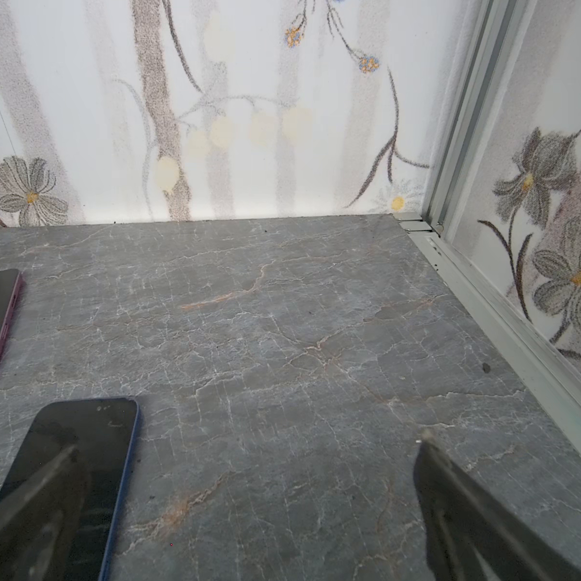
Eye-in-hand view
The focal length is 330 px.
For the blue-edged phone to be kept by the crop, which half of the frame should be trimmed off, left or right?
1: right
2: left
1
If the gripper needs to retreat from the blue-edged phone, does it go right or left from the camera's viewpoint?
1: right
2: left
1
